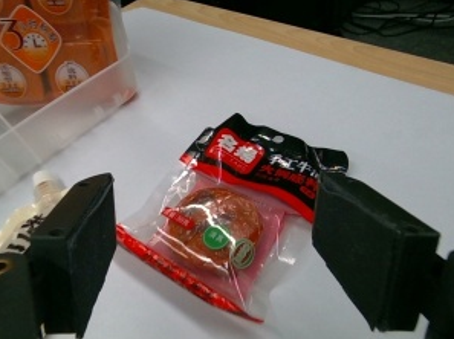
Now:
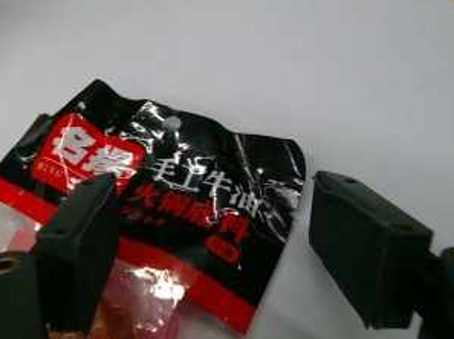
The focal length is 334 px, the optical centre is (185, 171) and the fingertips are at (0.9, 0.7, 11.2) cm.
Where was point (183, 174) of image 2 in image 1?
[286, 162]
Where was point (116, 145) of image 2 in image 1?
[249, 146]
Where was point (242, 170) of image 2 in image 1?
[316, 163]
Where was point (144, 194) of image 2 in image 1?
[266, 168]
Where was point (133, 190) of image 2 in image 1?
[260, 166]
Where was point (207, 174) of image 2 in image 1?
[298, 163]
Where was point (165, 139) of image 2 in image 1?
[275, 145]
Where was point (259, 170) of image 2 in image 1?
[324, 163]
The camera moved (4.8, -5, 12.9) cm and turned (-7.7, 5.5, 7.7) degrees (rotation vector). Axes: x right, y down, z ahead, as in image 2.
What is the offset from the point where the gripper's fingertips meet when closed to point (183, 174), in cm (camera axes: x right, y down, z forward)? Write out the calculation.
Match in image 1: (286, 162)
Lens distortion: small
Without the rotation = (286, 162) rotated by (7.7, -5.5, -7.7) degrees = (248, 106)
Shift in y = 106 - 174 = -68 px
Pixels from centre = 106 - 171 = -65 px
Depth = (focal length * move down - pixels from centre * move ahead) / shift = (334 * (-5) - (-65) * 12.9) / (-68) = (-1670 - (-838.5)) / (-68) = -831.5 / (-68) = 12.2 cm
Right of the camera = (x - centre x) * depth / focal length = (183 - 185) * 12.2 / 334 = -0.1 cm
Down from the camera = (y - centre y) * depth / focal length = (174 - 171) * 12.2 / 334 = 0.1 cm
From the fingertips = (right, down, depth) - fingertips = (-0.1, 0.1, 12.2) - (0.9, 0.7, 11.2) = (-1.0, -0.6, 1.0) cm
Would closing now pinch that exact spot? maybe
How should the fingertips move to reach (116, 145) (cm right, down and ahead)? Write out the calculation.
Match in image 1: (249, 146)
Lens distortion: small
Without the rotation = (249, 146) rotated by (7.7, -5.5, -7.7) degrees = (210, 95)
Shift in x = 210 - 116 = 94 px
Pixels from centre = 210 - 185 = 25 px
Depth = (focal length * move right - pixels from centre * move ahead) / shift = (334 * 4.8 - 25 * 12.9) / 94 = (1603.2 - 322.5) / 94 = 1280.7 / 94 = 13.6 cm
Right of the camera = (x - centre x) * depth / focal length = (116 - 185) * 13.6 / 334 = -2.8 cm
Down from the camera = (y - centre y) * depth / focal length = (145 - 171) * 13.6 / 334 = -1.1 cm
From the fingertips = (right, down, depth) - fingertips = (-2.8, -1.1, 13.6) - (0.9, 0.7, 11.2) = (-3.7, -1.8, 2.4) cm
Would closing now pinch that exact spot? no
